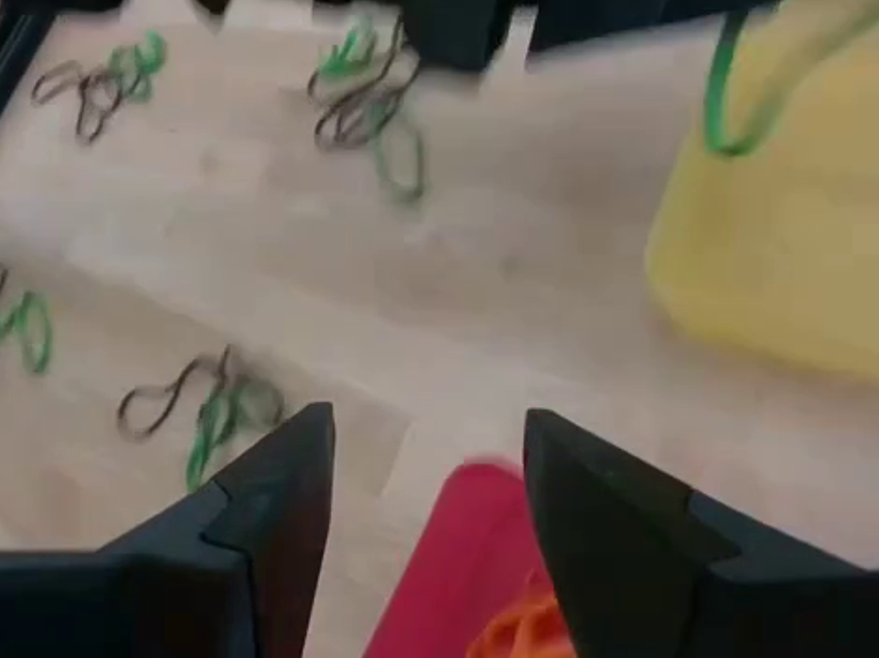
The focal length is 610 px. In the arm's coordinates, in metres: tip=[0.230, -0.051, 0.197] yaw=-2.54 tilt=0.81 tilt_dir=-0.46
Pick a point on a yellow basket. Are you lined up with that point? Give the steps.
Yellow basket: pixel (812, 236)
Where the gripper would land, going straight down: (598, 488)
Gap right in the image ≈ 0.107 m
Gap up in the image ≈ 0.110 m
Image right, in the arm's axes = (cos(yaw), sin(yaw)) = (cos(-2.54), sin(-2.54)) = (-0.824, -0.566)
Image up, in the arm's axes = (-sin(yaw), cos(yaw)) = (0.566, -0.824)
Move = gap right × image right + gap up × image up = 0.107 × (-0.824, -0.566) + 0.110 × (0.566, -0.824) = (-0.026, -0.151) m
New position = tip + move = (0.230, -0.051) + (-0.026, -0.151) = (0.204, -0.202) m
Length of the move = √((-0.026)² + (-0.151)²) = 0.153 m
Lined up (within 0.02 m)? 0.153 ≥ 0.02, so no
